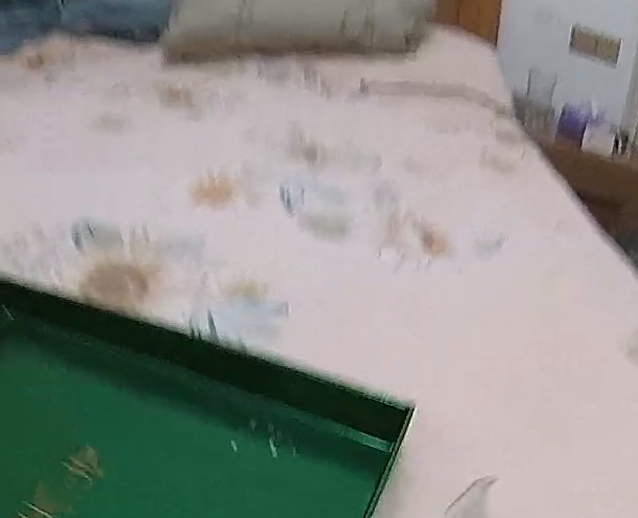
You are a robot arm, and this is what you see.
I'd like the distance from the camera to the surface at (487, 310). In inches, please.
~17.9 in
How far do you reckon the surface at (451, 377) is from the surface at (487, 310), in inches?
~4.1 in
Depth reading at the surface at (451, 377), in inches?
~14.5 in
distance camera the surface at (614, 110)
In inches, please.
~65.7 in
I need to know if the surface at (598, 505) is closer than 30 in to the camera. (Y/N)
Y
is the surface at (125, 122) further away than 20 in from cam
(Y/N)
Y
Give me the range from the camera to the surface at (135, 137). In inches, please.
~29.3 in
